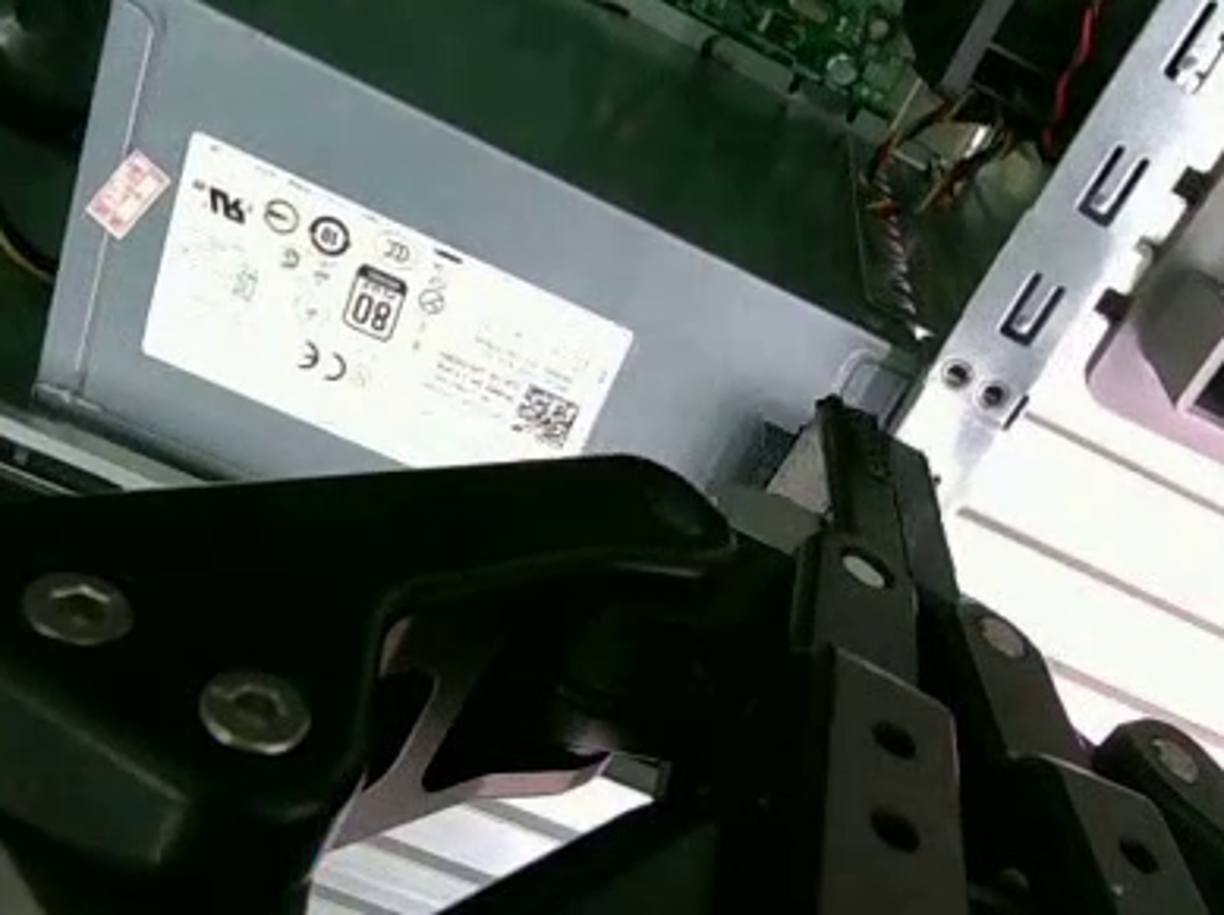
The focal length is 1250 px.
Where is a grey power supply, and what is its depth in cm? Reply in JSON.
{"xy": [410, 209], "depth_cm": 20.4}
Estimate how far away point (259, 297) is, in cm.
21.3
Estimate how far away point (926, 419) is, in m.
0.205
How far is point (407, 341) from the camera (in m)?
0.216
